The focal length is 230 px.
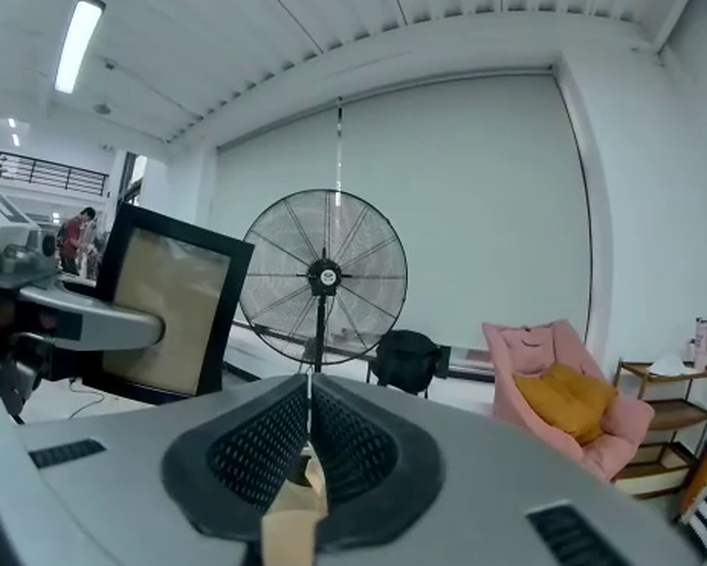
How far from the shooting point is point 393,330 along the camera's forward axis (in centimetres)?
156.6

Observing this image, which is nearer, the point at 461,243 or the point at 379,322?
the point at 379,322

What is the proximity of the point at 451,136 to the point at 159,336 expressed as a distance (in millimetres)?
1863

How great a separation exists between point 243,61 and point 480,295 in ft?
8.779

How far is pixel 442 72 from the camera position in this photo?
134.8 cm

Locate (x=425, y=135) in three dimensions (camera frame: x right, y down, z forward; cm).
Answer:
(55.1, -105.2, 148.2)

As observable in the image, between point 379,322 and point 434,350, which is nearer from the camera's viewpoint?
point 379,322

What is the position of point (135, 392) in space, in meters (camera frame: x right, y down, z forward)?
(-0.181, 0.100, 0.136)

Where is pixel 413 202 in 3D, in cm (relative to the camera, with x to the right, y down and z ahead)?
(42.1, -55.0, 154.2)

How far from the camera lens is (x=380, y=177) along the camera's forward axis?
63.70 inches

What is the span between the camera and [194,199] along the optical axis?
2180 mm

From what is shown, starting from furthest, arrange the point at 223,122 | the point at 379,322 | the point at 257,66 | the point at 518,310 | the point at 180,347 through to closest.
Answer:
1. the point at 223,122
2. the point at 257,66
3. the point at 518,310
4. the point at 379,322
5. the point at 180,347

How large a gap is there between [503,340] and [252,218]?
2.188 meters

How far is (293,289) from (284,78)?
79.08 inches

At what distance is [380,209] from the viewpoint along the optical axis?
1.625 meters

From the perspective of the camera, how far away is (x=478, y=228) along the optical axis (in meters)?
1.395

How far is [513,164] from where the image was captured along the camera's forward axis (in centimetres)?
127.7

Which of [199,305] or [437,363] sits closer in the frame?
[199,305]

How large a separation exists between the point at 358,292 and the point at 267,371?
1298 millimetres

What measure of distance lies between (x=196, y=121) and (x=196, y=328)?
132.10 inches

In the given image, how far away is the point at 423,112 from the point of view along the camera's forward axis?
1473 millimetres

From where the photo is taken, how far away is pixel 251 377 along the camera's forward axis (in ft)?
6.174

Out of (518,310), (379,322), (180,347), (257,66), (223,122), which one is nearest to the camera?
(180,347)
